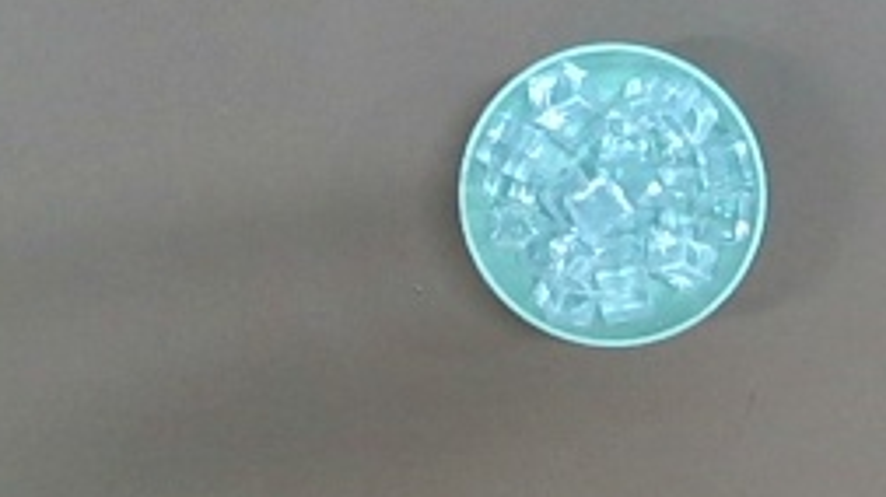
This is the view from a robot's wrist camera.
[request] Is the bowl at pixel (485, 246) skinnier than 200 millimetres?
[reply] Yes
[request] hey, quick one: which side does the ice need to scoot toward to be centred horizontally in the picture?
[reply] Left
